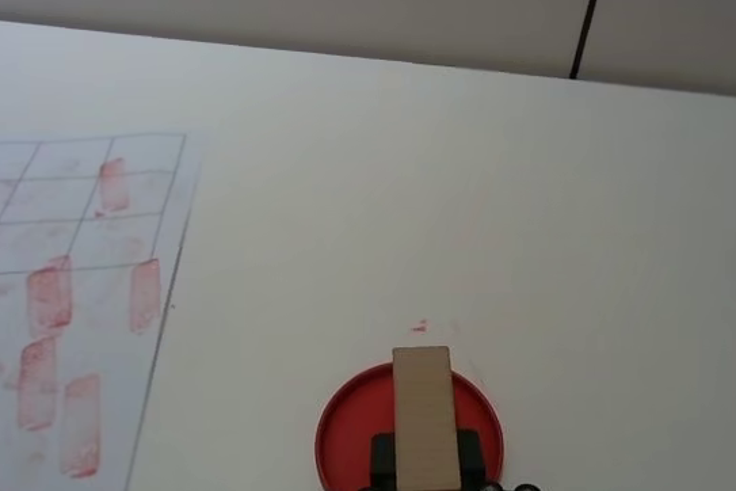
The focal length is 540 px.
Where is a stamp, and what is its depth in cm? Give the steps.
Location: (423, 422)
Edges: (394, 433), (455, 430)
Size in the image = √((455 − 394)² + (433 − 430)²) = 61 px
True size ≈ 1.9 cm
Depth = focal length × true size / size in the image = 540 × 1.9 / 61 = 16.8 cm
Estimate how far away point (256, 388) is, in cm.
21.1
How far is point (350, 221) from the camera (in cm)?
26.0
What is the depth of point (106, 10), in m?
0.347
